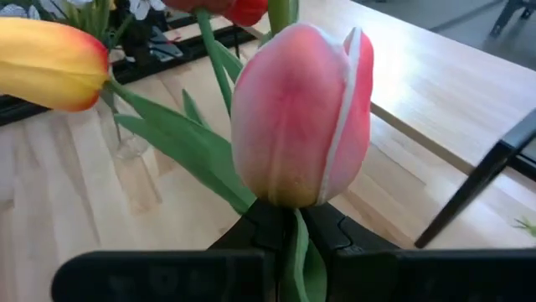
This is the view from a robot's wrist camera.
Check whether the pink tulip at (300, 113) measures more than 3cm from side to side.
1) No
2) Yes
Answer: 2) Yes
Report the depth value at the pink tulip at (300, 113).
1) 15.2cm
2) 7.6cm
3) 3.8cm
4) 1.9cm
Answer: 2) 7.6cm
